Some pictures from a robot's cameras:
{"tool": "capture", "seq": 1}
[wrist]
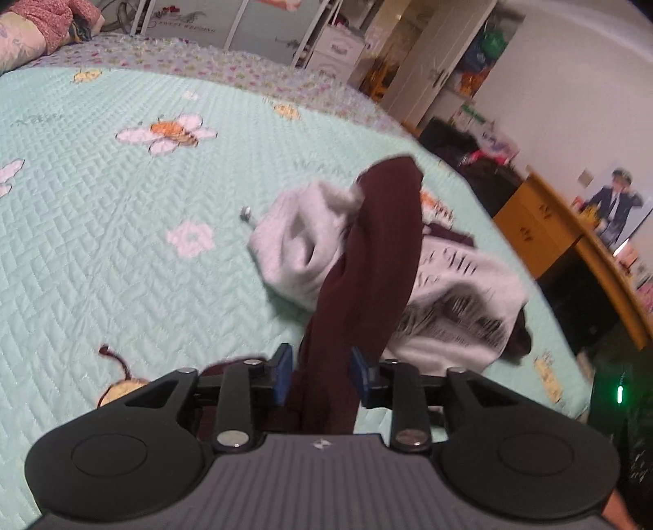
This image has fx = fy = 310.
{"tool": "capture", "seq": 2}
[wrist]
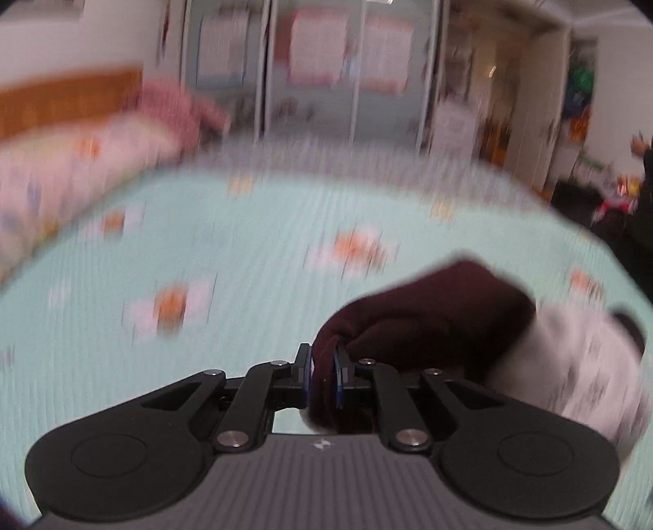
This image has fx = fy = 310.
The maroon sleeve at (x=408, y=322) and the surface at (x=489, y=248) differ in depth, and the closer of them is the maroon sleeve at (x=408, y=322).
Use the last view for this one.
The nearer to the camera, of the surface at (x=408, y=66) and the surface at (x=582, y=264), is the surface at (x=582, y=264).
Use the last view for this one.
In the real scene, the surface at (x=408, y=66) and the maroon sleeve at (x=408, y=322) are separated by 2.408 metres, point to point.
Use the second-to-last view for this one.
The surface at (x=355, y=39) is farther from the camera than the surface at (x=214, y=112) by 1.260 metres.
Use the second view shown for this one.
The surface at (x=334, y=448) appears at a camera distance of 0.060 metres.
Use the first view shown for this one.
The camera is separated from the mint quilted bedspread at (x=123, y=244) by 0.251 metres.
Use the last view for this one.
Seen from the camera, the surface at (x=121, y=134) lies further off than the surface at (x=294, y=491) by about 0.726 metres.
